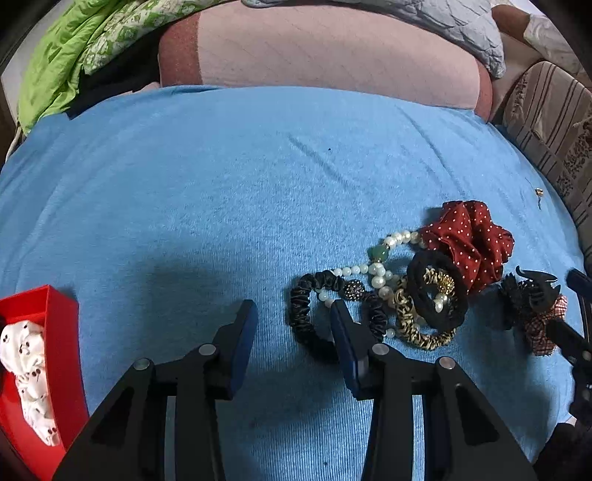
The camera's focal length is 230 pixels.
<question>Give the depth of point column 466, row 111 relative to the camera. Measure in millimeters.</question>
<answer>359 mm</answer>
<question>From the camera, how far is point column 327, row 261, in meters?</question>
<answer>0.147 m</answer>
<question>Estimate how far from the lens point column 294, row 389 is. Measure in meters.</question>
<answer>0.106 m</answer>
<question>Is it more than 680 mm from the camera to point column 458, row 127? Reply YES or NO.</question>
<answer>NO</answer>
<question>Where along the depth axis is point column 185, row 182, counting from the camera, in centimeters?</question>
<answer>17.4 cm</answer>
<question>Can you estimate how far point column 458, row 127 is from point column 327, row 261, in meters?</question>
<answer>0.399 m</answer>
